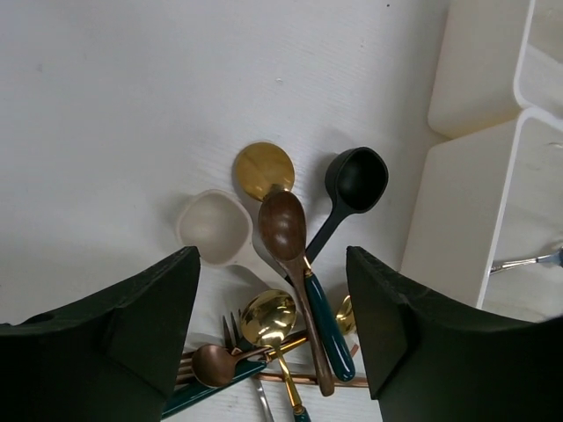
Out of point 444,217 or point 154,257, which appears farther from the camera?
point 444,217

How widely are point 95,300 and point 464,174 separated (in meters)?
0.243

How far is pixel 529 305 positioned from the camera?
34.5 centimetres

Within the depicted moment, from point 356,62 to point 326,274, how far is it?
0.175m

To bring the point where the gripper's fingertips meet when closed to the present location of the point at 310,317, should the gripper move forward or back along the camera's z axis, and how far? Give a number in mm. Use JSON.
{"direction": "forward", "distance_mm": 92}

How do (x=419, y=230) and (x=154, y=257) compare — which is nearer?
(x=154, y=257)

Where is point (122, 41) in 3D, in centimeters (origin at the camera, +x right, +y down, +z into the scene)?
(-10.6, -11.5, 22.4)

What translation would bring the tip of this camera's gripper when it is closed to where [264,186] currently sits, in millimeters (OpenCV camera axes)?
(-9, -37, 101)

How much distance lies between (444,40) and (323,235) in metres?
0.212

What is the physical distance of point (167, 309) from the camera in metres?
0.108

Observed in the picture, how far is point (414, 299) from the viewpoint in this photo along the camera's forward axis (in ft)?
0.282

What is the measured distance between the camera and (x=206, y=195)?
221 mm

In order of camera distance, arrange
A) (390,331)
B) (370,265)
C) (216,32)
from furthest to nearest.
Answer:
1. (216,32)
2. (370,265)
3. (390,331)

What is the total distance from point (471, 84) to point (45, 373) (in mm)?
292

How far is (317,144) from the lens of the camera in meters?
0.271

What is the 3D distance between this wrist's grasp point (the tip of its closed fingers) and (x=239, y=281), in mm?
109

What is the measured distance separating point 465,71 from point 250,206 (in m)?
0.196

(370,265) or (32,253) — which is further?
(32,253)

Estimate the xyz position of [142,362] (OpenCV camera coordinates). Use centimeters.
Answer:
(-3.7, 3.9, 9.0)

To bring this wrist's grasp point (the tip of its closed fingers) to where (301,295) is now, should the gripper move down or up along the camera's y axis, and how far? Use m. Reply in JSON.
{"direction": "down", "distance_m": 0.039}

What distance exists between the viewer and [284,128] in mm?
262

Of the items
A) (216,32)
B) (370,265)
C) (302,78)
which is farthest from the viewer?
(302,78)

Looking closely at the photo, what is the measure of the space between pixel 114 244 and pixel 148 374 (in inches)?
5.96

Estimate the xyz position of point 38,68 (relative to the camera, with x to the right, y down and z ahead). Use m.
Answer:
(-0.151, -0.091, 0.209)

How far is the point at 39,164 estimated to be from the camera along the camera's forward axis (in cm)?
21.0

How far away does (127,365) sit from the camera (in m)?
0.082

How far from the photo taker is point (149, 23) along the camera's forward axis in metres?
0.230
